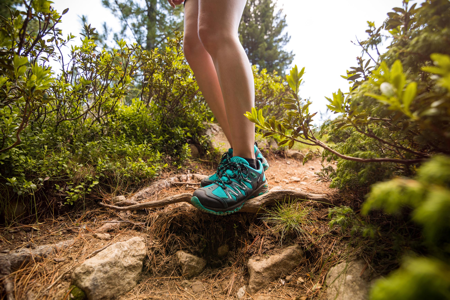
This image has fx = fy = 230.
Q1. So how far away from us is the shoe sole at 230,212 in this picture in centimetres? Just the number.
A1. 73.8

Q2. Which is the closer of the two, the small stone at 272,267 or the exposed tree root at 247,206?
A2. small stone

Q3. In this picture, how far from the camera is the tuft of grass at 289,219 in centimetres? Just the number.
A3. 73.4

